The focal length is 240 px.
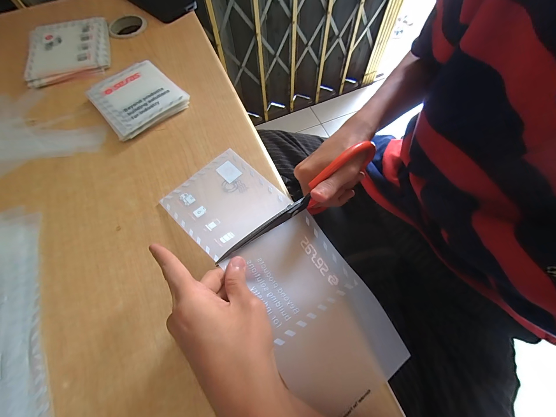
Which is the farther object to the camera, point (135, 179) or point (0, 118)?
point (0, 118)

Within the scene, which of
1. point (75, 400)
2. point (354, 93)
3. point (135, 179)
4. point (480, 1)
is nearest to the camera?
point (480, 1)

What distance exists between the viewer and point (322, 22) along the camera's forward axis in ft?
3.292

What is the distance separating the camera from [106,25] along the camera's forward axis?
0.414m

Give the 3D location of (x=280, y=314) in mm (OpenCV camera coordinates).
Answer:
(2, 92, 210)

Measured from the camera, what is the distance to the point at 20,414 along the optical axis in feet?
0.662

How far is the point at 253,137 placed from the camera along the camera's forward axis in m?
0.323

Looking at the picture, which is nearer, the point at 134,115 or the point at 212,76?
the point at 134,115

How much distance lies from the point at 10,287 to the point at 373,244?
473mm

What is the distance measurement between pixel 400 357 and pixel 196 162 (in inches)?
11.93

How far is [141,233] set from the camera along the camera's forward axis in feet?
0.889

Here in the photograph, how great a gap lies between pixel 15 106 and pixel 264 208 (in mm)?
396

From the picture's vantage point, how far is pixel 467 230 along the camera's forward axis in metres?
0.281

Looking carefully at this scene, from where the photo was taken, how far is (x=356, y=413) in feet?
0.646

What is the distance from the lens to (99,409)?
20.4 centimetres

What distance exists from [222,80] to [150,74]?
0.105 meters

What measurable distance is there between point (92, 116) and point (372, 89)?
148.1 cm

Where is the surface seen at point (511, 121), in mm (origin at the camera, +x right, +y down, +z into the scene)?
(209, -78, 218)

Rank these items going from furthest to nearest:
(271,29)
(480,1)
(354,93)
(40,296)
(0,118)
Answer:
(354,93)
(271,29)
(0,118)
(40,296)
(480,1)

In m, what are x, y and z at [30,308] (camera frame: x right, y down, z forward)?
(-0.240, 0.097, 0.235)

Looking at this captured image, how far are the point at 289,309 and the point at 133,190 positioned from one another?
22.9cm

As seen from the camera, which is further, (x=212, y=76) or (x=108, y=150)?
(x=212, y=76)

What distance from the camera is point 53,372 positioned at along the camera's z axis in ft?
0.709
